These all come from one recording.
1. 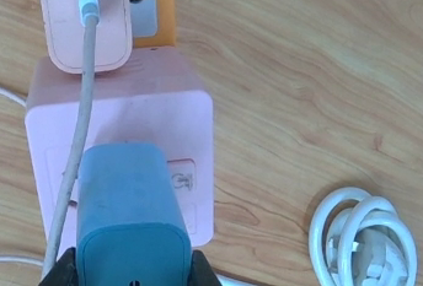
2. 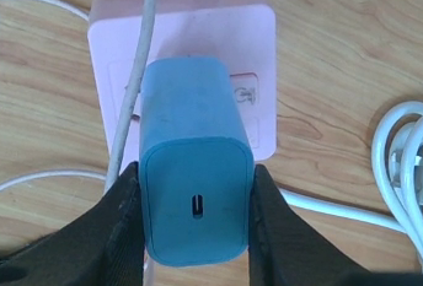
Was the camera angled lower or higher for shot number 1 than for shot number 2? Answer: Higher
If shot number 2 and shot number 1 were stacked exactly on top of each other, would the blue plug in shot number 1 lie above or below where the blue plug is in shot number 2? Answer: Below
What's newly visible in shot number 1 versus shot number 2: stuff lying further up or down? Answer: Up
